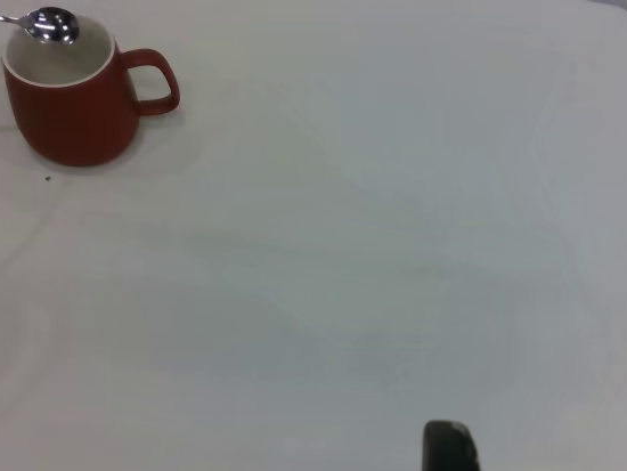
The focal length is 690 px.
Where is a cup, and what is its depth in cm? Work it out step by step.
Location: (73, 96)
Edge pixels: (11, 106), (172, 73)
Apparent size = sqrt((172 - 11)^2 + (106 - 73)^2) = 164 px
Physical size: about 12.5 cm
Distance from the camera = focal length * physical size / apparent size = 690 * 12.5 / 164 = 52.6 cm
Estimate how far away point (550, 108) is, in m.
0.641
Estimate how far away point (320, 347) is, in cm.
50.4
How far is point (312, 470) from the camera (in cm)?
45.9
